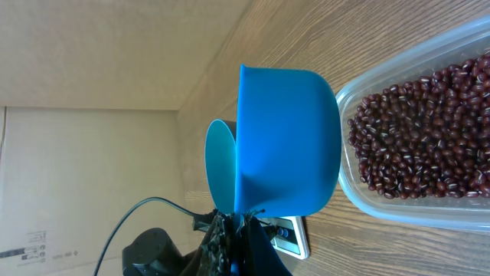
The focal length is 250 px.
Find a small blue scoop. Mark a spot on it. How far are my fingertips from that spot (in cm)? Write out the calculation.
Where the fingertips would meet: at (242, 228), depth ≈ 9.5 cm
Small blue scoop: at (288, 149), depth ≈ 9.2 cm
Ahead = object depth − fingertip depth = 9.2 − 9.5 = -0.3 cm
Right of the fingertips ≈ 1.7 cm
Down from the fingertips ≈ -3.0 cm
Straight-line distance = √(ahead² + right² + down²) = √((-0.3)² + 1.7² + (-3.0)²) = 3.5 cm
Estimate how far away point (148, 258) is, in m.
0.33
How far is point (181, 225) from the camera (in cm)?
115.4
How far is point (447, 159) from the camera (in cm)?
18.5
